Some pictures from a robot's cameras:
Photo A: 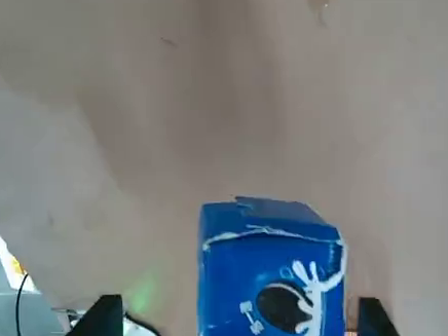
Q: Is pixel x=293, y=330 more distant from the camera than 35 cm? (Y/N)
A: N
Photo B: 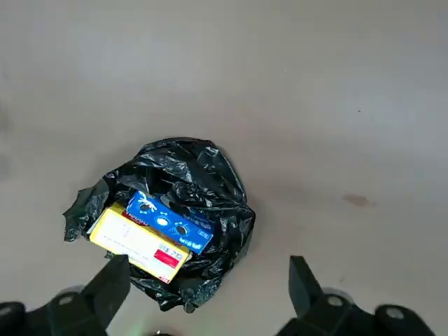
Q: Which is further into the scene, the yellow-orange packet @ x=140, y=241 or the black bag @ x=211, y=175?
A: The yellow-orange packet
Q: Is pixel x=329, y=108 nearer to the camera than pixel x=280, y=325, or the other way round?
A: Pixel x=329, y=108
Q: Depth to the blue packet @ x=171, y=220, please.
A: 54.5 cm
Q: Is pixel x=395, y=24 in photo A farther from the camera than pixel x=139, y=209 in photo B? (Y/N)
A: N
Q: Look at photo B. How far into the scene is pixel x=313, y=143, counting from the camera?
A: 56.4 cm
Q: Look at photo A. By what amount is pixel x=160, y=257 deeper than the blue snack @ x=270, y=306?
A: 63.3 cm
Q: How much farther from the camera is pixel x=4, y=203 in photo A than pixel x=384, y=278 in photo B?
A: 15.4 cm
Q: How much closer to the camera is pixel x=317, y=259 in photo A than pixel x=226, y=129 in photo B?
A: 41.4 cm
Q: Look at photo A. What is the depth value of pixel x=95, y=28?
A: 55.3 cm
